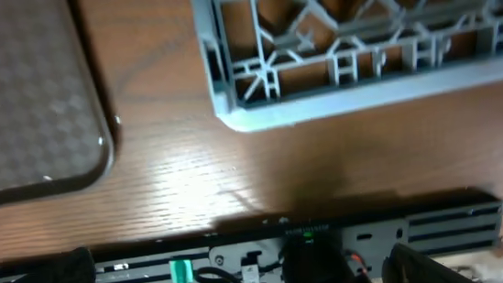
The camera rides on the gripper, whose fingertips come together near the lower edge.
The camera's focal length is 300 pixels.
Q: In which direction and by how much should the end effector translate sideways to align with the grey lattice plastic rack at (405,49)? Report lengths in inches. Answer in JSON. Use signs: + is right.
A: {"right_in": 5.8}
Q: Approach-axis distance from fingertips to the grey lattice plastic rack at (405,49), please. Report lengths in inches. Answer in JSON.
A: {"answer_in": 8.0}
